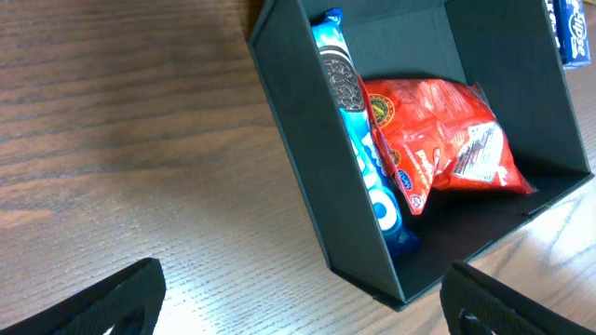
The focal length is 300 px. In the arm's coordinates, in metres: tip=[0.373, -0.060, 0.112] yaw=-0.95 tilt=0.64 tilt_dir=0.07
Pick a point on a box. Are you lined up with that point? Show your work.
Box: at (467, 41)
Where the gripper would land, going straight down: (234, 230)
Error right in the picture ≈ 0.205 m
Error up in the picture ≈ 0.168 m
Picture right, in the arm's axes = (cos(yaw), sin(yaw)) = (cos(-0.95), sin(-0.95)) = (0.582, -0.813)
Picture up, in the arm's axes = (-sin(yaw), cos(yaw)) = (0.813, 0.582)
Move = error right × picture right + error up × picture up = 0.205 × (0.582, -0.813) + 0.168 × (0.813, 0.582) = (0.256, -0.069) m
Target = tip + move = (0.373, -0.060) + (0.256, -0.069) = (0.629, -0.129) m
Length of the move = √(0.256² + (-0.069)²) = 0.265 m
Lined up (within 0.02 m)? 0.265 ≥ 0.02, so no
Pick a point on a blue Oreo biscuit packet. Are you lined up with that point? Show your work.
Blue Oreo biscuit packet: at (400, 238)
Where the gripper would land, going straight down: (234, 230)
Error right in the picture ≈ 0.108 m
Error up in the picture ≈ -0.004 m
Picture right, in the arm's axes = (cos(yaw), sin(yaw)) = (cos(-0.95), sin(-0.95)) = (0.582, -0.813)
Picture up, in the arm's axes = (-sin(yaw), cos(yaw)) = (0.813, 0.582)
Move = error right × picture right + error up × picture up = 0.108 × (0.582, -0.813) + (-0.004) × (0.813, 0.582) = (0.060, -0.090) m
Target = tip + move = (0.373, -0.060) + (0.060, -0.090) = (0.433, -0.150) m
Length of the move = √(0.060² + (-0.090)²) = 0.108 m
Lined up (within 0.02 m)? 0.108 ≥ 0.02, so no
